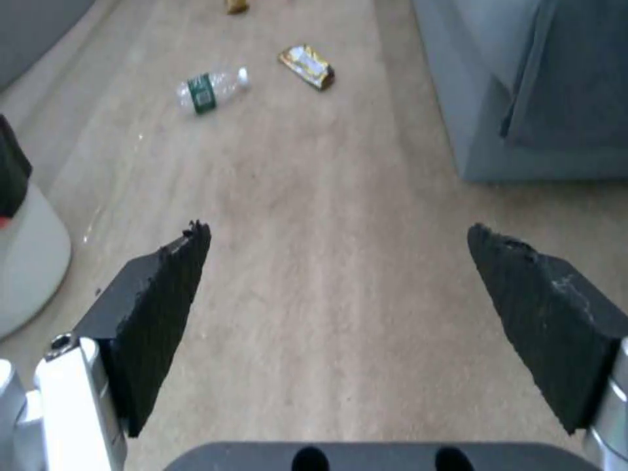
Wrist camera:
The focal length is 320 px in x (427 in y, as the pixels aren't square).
**Question:** Judging by depth only, is the surface at (450, 74) nearer to the viewer than the surface at (10, 99)? Write 1 for yes and 0 for no.
**Answer:** 1

**Question:** Give me the range from the camera to the surface at (110, 227). Answer in millimeters.
**Answer:** Roughly 635 millimeters.

**Question:** What's the camera depth reading for the surface at (21, 334) (millimeters)?
**Answer:** Roughly 530 millimeters.

